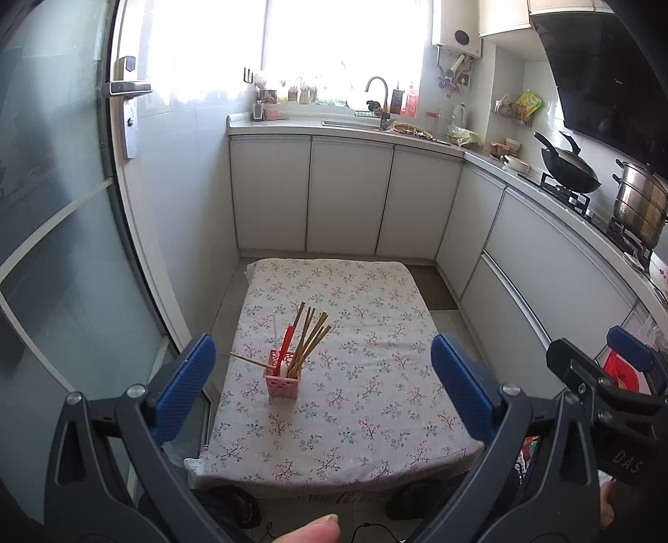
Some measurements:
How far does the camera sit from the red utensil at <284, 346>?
approximately 0.486 m
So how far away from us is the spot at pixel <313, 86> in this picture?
approximately 1.330 m
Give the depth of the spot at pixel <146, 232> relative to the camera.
approximately 0.380 m
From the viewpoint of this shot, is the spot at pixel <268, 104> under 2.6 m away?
yes
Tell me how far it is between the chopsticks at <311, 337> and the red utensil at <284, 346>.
approximately 0.057 m
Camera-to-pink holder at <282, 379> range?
approximately 0.462 m
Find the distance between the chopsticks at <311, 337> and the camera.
approximately 0.497 m
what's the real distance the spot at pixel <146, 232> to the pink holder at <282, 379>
approximately 0.380 m
